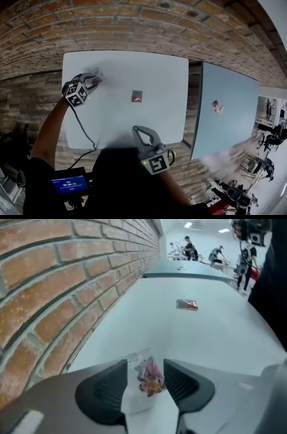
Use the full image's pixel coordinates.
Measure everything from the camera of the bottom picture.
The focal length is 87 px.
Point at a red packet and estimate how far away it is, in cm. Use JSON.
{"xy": [187, 305], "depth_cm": 27.2}
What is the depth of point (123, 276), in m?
0.38
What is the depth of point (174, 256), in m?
3.34
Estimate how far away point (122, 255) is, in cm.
35.2
